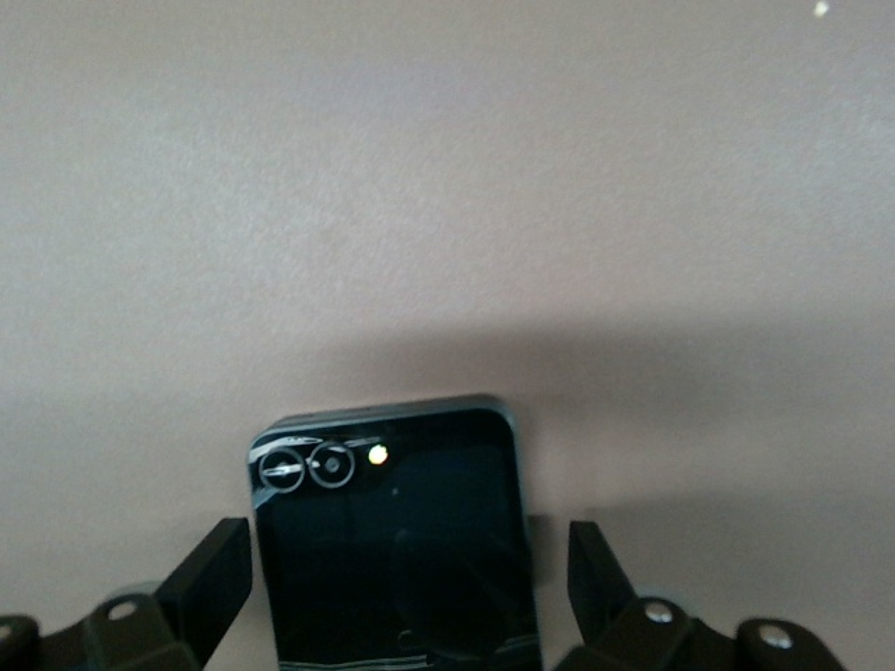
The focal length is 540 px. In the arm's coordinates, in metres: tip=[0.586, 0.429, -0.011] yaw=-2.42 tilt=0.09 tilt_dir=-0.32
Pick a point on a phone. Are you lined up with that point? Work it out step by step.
Phone: pixel (389, 523)
Where the gripper would land: (415, 534)
Error right in the picture ≈ -0.004 m
Error up in the picture ≈ 0.013 m
Picture right, in the arm's axes = (cos(yaw), sin(yaw)) = (cos(-2.42), sin(-2.42)) = (-0.751, -0.661)
Picture up, in the arm's axes = (-sin(yaw), cos(yaw)) = (0.661, -0.751)
Move = error right × picture right + error up × picture up = -0.004 × (-0.751, -0.661) + 0.013 × (0.661, -0.751) = (0.012, -0.007) m
New position = tip + move = (0.586, 0.429) + (0.012, -0.007) = (0.598, 0.422) m
Distance to move = √(0.012² + (-0.007)²) = 0.014 m
Lined up (within 0.02 m)? 0.014 < 0.02, so yes
